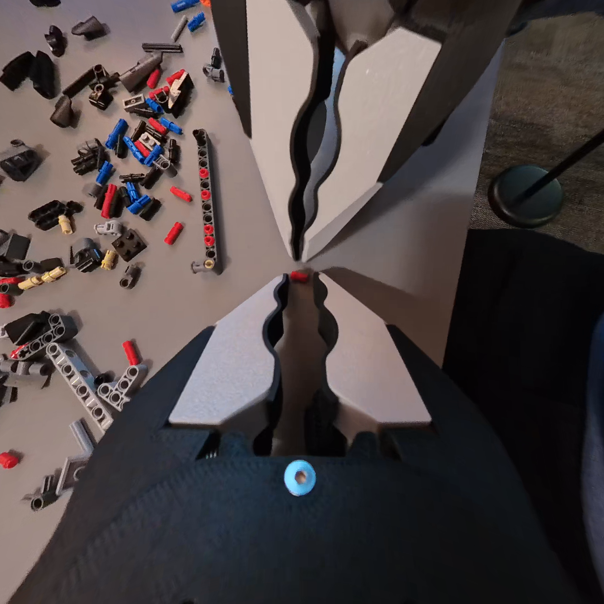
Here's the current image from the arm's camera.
Between point x=253, y=0 and point x=580, y=416, the greater distance from the camera belongs to point x=580, y=416.
Point x=441, y=291 has a depth from the camera of 15 centimeters.
The 3D distance between point x=187, y=137 and point x=253, y=0 comes to 12 centimeters.
Seen from the camera, of point x=347, y=464 and point x=187, y=137 the further one is point x=187, y=137.
In terms of distance to the camera, between point x=20, y=494 and point x=17, y=212 the larger belongs to point x=17, y=212.
